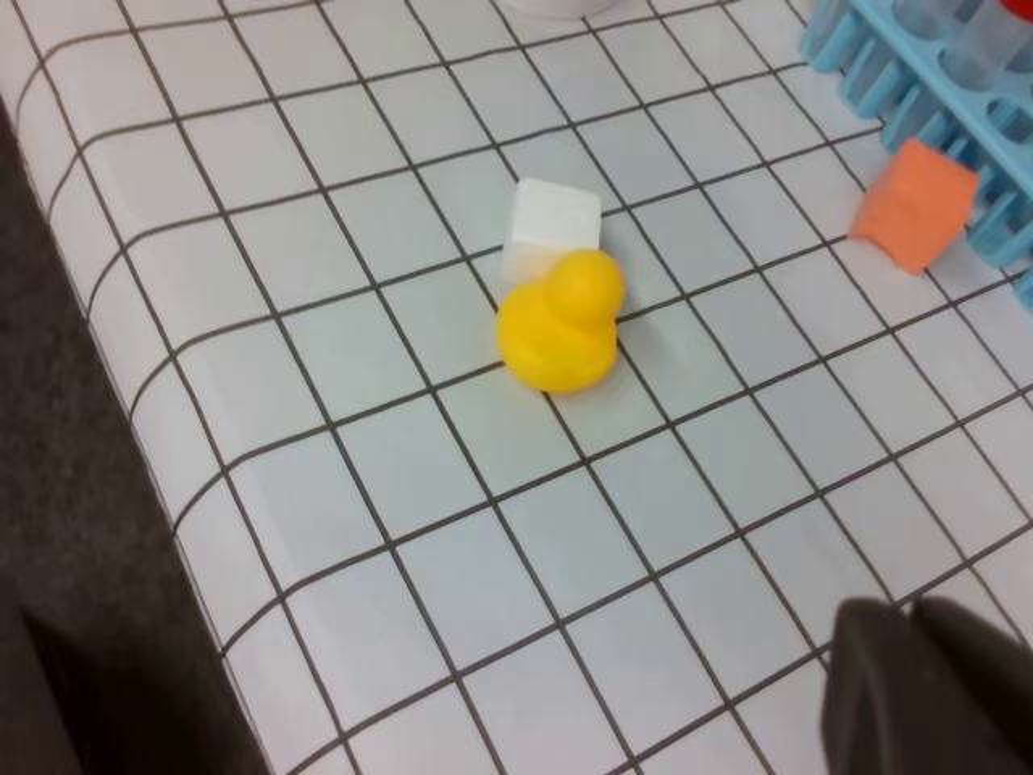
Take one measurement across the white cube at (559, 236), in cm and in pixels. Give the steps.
Actual size ≈ 3.4 cm
Endpoints: (508, 229), (599, 243)
Apparent size = √((599 − 508)² + (243 − 229)²) = 92 px
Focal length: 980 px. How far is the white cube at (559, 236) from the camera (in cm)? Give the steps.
Distance = focal length × actual size / apparent size = 980 × 3.4 / 92 = 36.2 cm
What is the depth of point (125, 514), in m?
1.01
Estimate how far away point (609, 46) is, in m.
0.46
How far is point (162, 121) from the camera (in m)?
0.38
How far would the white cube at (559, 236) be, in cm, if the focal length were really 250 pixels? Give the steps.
Distance = focal length × actual size / apparent size = 250 × 3.4 / 92 = 9.2 cm
